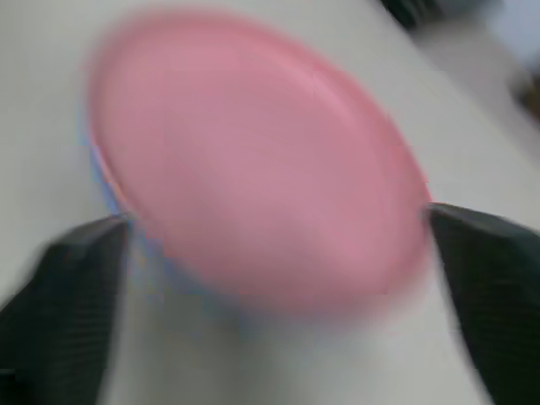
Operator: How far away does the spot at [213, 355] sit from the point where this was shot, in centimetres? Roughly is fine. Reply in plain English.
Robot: The camera's distance to the spot at [213, 355] comes out to 18 cm.
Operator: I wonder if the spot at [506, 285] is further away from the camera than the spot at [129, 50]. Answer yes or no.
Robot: no
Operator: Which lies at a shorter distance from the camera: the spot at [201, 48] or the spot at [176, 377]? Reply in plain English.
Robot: For the spot at [201, 48] versus the spot at [176, 377], closer to the camera is the spot at [176, 377].
